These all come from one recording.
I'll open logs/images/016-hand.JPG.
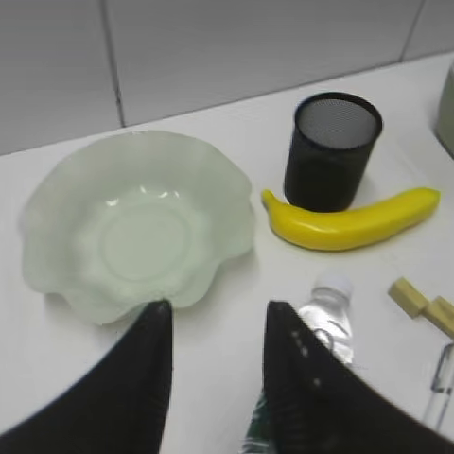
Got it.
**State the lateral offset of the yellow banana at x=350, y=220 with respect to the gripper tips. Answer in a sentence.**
That's 12.9 cm right.

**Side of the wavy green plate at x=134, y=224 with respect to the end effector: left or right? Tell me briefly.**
The wavy green plate at x=134, y=224? left.

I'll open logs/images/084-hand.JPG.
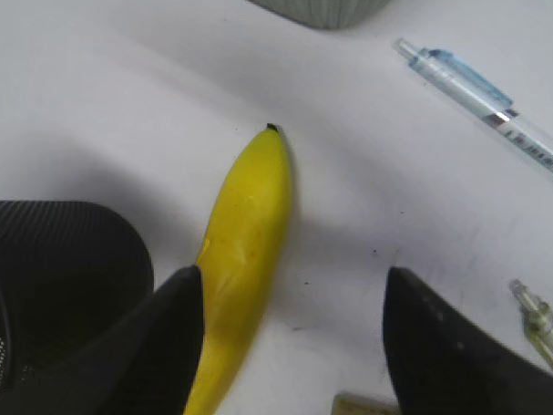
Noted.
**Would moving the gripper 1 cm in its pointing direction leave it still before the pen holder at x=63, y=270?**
Yes.

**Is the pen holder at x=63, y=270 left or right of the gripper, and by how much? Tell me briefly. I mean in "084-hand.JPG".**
Looks like 7.1 cm left.

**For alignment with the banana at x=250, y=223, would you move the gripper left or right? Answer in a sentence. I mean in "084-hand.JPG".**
The answer is left.

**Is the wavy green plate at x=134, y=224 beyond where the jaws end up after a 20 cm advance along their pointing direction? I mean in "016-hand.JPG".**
Yes.

